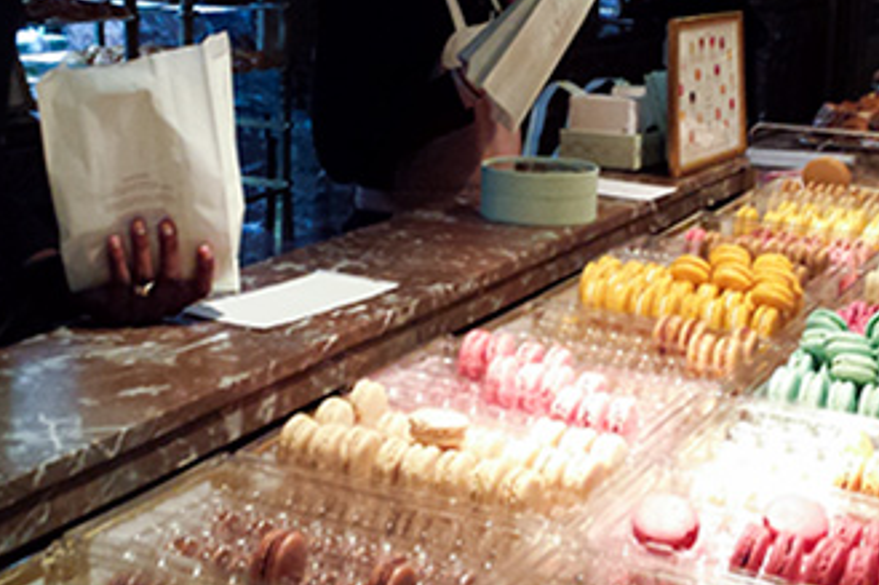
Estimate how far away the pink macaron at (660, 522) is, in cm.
157.7
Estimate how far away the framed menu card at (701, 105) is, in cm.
337.1
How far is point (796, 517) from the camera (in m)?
1.58
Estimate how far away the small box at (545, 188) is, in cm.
266.6
